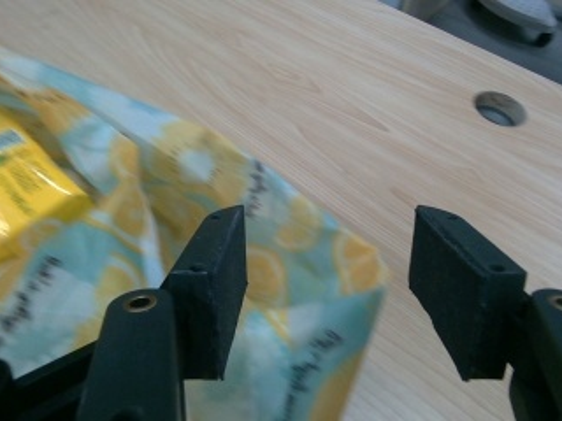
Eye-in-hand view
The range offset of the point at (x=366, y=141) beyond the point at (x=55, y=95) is 15 cm.
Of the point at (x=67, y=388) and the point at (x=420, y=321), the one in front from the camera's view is the point at (x=67, y=388).
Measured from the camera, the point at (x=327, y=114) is 32 cm away.
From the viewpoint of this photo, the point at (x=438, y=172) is 29 cm away.
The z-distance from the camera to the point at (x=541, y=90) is 36 cm.
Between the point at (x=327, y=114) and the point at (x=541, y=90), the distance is 22 cm.
